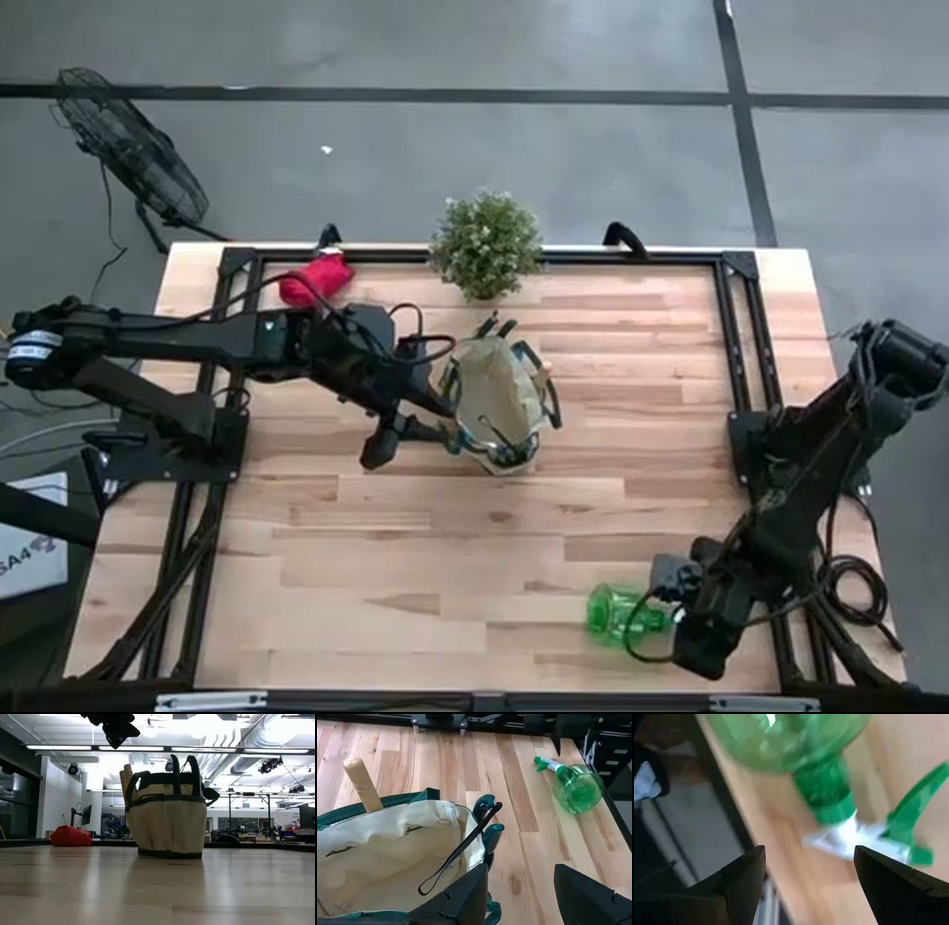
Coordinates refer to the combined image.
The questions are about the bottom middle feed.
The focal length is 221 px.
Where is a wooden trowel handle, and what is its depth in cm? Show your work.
Location: (363, 782)
Edges: (350, 758), (374, 811)
Size in the image = sqrt((374 - 350)**2 + (811 - 758)**2) = 58 px
True size ~ 5.6 cm
Distance = focal length * true size / size in the image = 221 * 5.6 / 58 = 21.3 cm
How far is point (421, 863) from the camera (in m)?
0.32
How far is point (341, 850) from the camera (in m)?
0.22
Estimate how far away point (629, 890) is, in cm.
39.4
